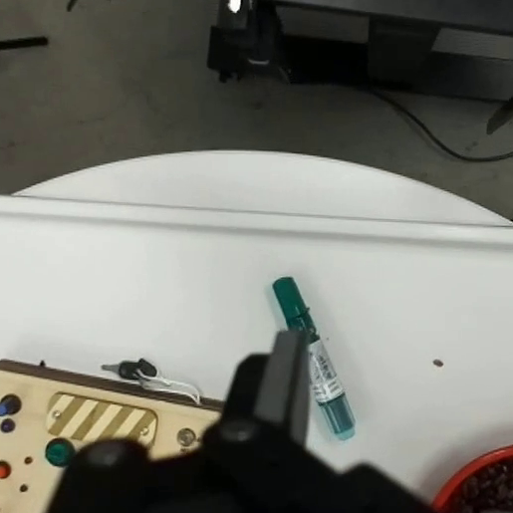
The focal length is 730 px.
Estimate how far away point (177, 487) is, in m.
0.109
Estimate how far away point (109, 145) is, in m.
1.375
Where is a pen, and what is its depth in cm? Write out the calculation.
Location: (328, 405)
Endpoints: (277, 280), (349, 438)
Span in the image = √((349 - 277)² + (438 - 280)²) = 174 px
Actual span ≈ 13.7 cm
Depth = focal length · actual span / span in the image = 730 · 13.7 / 174 = 57.5 cm
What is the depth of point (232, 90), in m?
1.362
